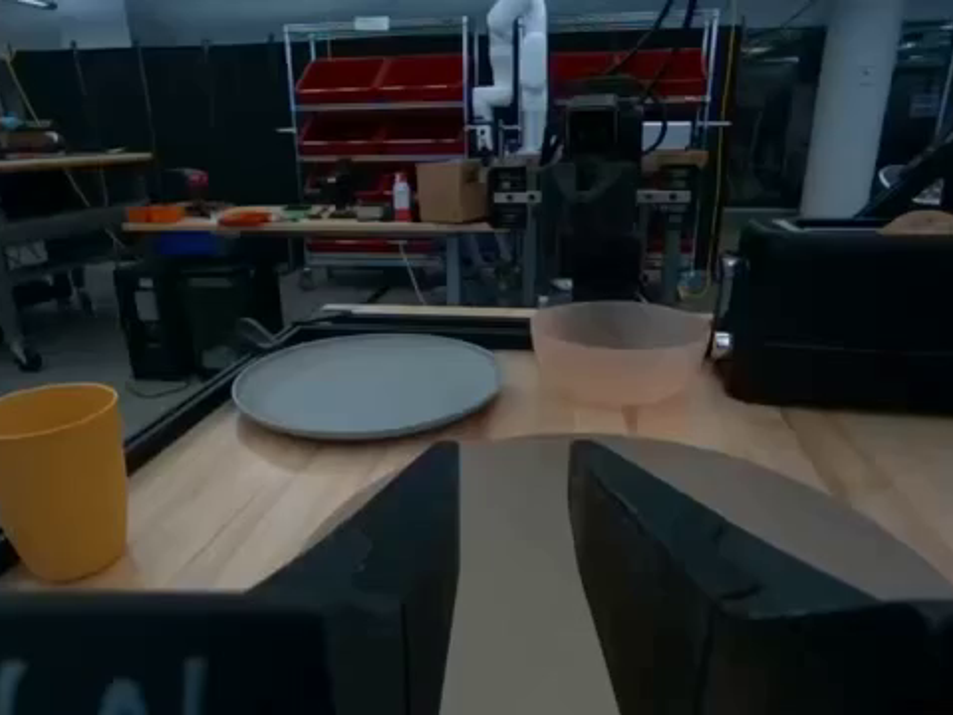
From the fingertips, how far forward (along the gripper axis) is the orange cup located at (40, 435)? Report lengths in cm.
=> 21.0 cm along the approach axis.
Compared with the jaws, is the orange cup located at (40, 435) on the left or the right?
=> That's left.
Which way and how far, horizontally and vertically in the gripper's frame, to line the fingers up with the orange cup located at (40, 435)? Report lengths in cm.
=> It's 24.0 cm to the left and 9.7 cm down.
